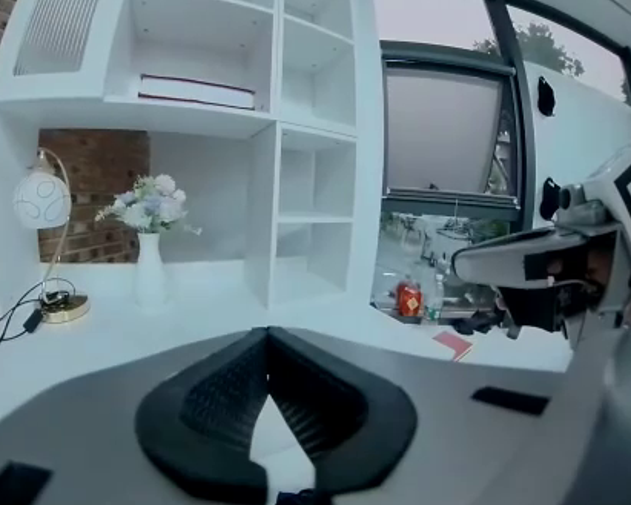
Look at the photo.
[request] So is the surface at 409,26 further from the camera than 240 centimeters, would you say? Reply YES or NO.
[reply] NO.
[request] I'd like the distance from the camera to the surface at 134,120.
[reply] About 41.1 centimeters.
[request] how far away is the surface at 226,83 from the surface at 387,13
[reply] About 120.5 centimeters.
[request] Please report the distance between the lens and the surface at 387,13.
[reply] About 95.8 centimeters.
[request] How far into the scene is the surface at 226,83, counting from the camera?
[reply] About 59.2 centimeters.
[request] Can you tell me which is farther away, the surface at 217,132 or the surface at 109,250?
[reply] The surface at 109,250.
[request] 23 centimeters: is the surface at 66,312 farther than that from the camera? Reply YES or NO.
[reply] YES.
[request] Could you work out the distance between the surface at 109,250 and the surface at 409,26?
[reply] About 202.7 centimeters.
